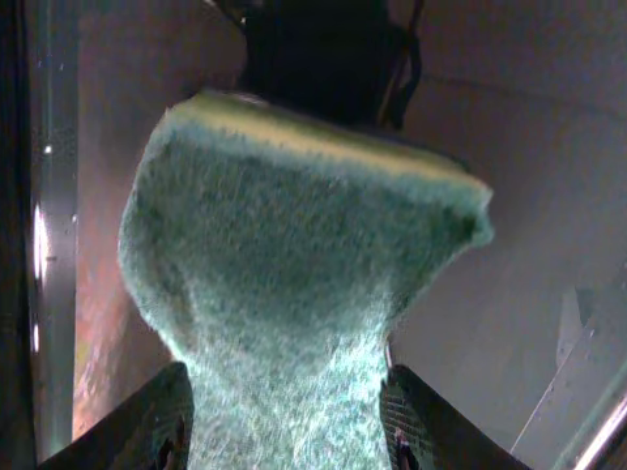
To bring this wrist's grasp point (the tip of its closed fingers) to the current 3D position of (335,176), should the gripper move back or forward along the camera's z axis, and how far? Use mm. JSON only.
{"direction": "back", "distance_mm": 19}

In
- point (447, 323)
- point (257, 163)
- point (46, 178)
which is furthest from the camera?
point (447, 323)

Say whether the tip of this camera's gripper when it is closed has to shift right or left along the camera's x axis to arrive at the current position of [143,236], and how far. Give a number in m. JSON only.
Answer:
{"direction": "left", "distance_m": 0.027}

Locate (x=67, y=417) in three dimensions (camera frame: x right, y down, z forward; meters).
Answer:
(-0.082, 0.061, 0.135)

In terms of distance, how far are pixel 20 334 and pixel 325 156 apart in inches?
3.93

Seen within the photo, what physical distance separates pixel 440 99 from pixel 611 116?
3.9 centimetres

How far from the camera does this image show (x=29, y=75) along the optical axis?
90mm

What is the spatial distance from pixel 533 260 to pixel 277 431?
78mm

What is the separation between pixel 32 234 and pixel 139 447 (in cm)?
6.9

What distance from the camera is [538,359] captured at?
126mm

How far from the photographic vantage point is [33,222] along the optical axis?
10.3 cm

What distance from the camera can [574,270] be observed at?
0.376 feet

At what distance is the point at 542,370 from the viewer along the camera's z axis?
0.418 ft

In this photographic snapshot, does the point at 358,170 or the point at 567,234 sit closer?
the point at 358,170

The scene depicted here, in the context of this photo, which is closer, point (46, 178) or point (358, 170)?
point (358, 170)

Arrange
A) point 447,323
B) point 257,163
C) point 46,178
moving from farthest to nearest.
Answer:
point 447,323 > point 46,178 > point 257,163

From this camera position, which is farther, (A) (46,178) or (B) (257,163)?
(A) (46,178)

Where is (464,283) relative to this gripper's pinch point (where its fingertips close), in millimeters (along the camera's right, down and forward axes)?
(47, -21, 21)

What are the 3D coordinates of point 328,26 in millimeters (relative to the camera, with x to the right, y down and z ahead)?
(3, -44, 90)

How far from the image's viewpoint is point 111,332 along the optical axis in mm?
121

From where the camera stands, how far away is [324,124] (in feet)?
0.302

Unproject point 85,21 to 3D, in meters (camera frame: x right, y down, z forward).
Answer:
(-0.050, -0.047, 0.089)

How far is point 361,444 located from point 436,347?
36 mm

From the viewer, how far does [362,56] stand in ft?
0.304

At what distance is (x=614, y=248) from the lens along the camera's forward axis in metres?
0.112

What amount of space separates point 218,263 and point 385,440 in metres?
0.051

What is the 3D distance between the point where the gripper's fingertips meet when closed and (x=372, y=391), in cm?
2.2
